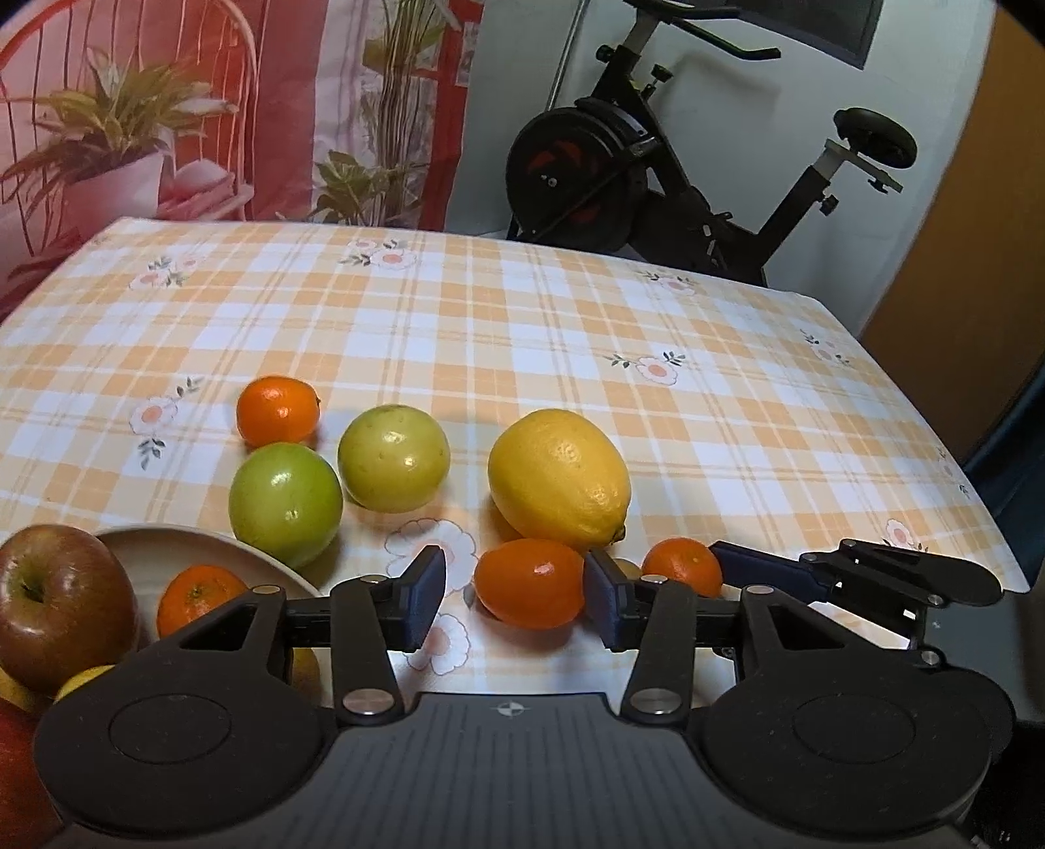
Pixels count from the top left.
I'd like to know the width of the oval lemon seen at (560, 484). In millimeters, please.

Something like 58 mm.

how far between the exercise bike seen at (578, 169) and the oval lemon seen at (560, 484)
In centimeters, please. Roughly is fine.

Close to 126 cm.

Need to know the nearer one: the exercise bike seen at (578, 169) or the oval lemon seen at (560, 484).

the oval lemon

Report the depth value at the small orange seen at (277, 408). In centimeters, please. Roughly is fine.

About 20 cm from the camera.

